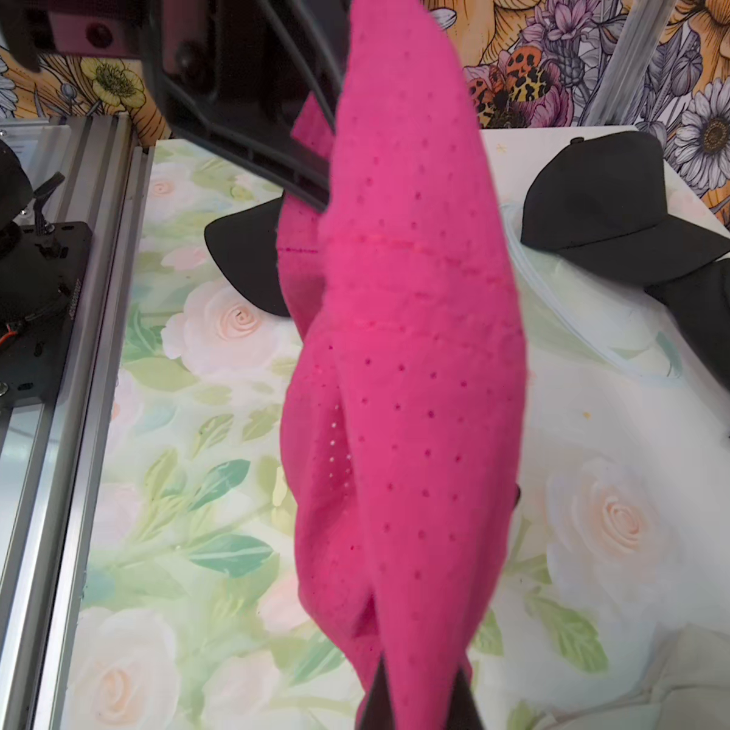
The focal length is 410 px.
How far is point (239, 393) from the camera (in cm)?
33.8
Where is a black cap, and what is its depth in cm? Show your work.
Pixel: (595, 216)
Edges: (560, 152), (658, 282)
Apparent span = √((658 − 560)² + (282 − 152)²) = 163 px
Actual span ≈ 16.7 cm
Distance = focal length × actual span ÷ apparent span = 410 × 16.7 ÷ 163 = 42.0 cm
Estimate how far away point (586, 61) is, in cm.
59.0
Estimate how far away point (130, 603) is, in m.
0.26
